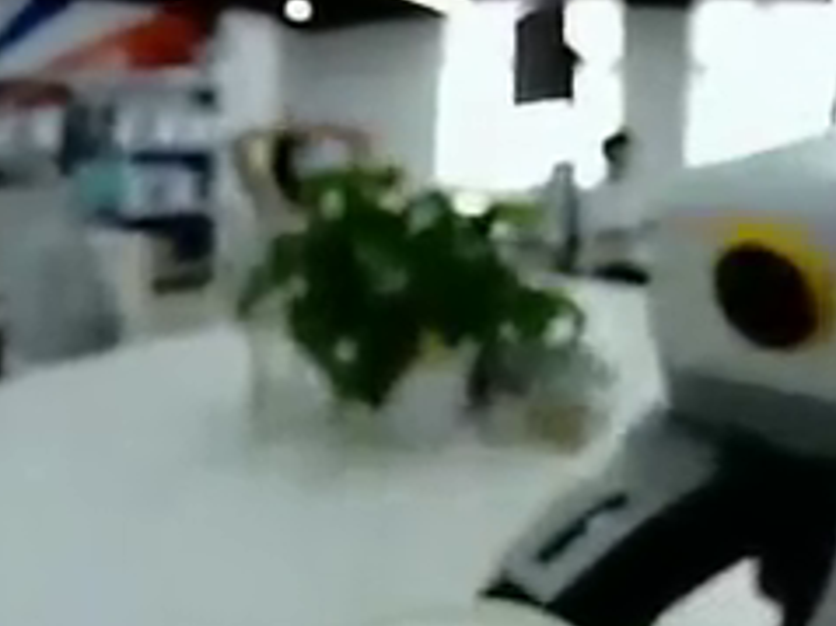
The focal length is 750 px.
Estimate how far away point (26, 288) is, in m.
1.634
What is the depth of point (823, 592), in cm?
12.4
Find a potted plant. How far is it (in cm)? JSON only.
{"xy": [397, 288], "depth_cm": 73.5}
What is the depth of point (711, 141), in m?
4.804
